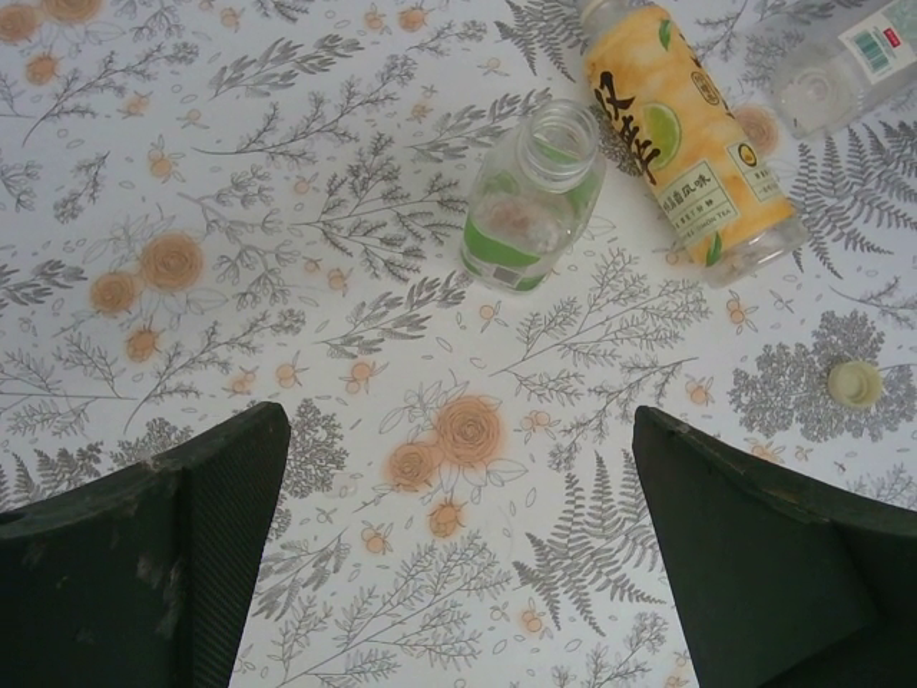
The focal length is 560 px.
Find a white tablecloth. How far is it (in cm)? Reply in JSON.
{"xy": [288, 330], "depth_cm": 36.1}
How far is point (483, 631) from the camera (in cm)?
34.3
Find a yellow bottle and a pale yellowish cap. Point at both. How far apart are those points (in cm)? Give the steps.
Yellow bottle: at (688, 136), depth ≈ 33.1 cm
Pale yellowish cap: at (856, 381), depth ≈ 37.4 cm
Offset in the image plane ≈ 19.8 cm
Depth offset = 37.4 − 33.1 = 4.3 cm
Straight-line distance = √(offset in the image plane² + depth offset²) = √(19.8² + 4.3²) = 20.3 cm
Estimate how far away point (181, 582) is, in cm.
9.2
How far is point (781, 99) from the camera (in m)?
0.40
